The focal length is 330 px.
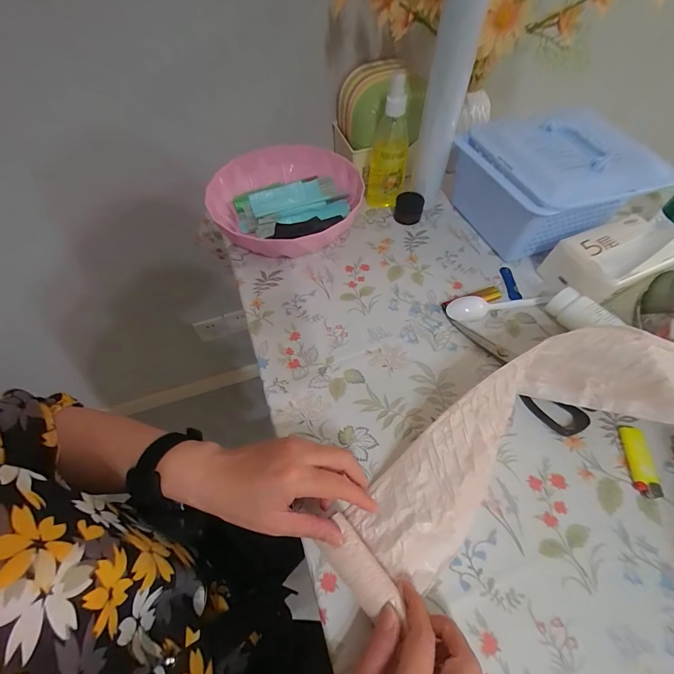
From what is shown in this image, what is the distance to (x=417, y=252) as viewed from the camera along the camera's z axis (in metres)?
0.507

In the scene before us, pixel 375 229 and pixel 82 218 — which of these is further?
pixel 82 218

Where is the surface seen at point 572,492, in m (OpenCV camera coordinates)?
(0.229, 0.152, 0.322)

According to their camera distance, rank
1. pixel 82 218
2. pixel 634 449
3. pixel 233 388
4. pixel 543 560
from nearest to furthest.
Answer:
pixel 543 560
pixel 634 449
pixel 82 218
pixel 233 388

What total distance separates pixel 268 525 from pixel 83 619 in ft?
0.407

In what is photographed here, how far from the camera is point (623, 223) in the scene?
0.437 m

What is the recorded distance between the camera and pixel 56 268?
2.211 ft

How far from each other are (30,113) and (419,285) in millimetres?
562

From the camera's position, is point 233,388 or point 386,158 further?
point 233,388

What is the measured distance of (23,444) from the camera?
26.2cm

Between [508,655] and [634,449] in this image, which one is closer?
[508,655]

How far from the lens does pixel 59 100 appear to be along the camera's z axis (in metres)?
0.389

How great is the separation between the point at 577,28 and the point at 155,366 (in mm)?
1153

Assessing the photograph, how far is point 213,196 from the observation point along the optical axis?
0.543 meters

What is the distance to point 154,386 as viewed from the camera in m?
1.076

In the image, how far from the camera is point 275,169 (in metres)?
0.564

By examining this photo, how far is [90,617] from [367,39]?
75.4cm

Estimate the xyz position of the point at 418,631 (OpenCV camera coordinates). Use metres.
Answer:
(0.058, 0.210, 0.231)

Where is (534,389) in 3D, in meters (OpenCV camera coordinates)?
(0.216, 0.058, 0.363)

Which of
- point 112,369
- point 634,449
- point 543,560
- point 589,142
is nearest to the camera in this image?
point 543,560

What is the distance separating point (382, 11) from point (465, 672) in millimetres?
676

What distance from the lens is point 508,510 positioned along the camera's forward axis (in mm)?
313

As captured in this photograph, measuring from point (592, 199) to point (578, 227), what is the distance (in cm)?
7.3
